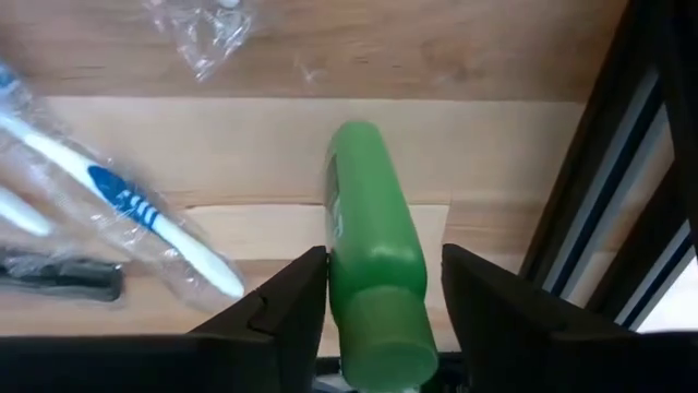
From the camera, the point at column 161, row 49 is more distant than the stubby green bottle at column 371, row 251 by 1.6 in.
For the point at column 49, row 30 versus the point at column 433, row 349, the deeper object is the point at column 49, row 30.
In this image, the depth of the packed toothbrush at column 143, row 207 is roughly 6.1 in.
From where the picture was taken, the point at column 105, row 164 is about 5.9 in away.
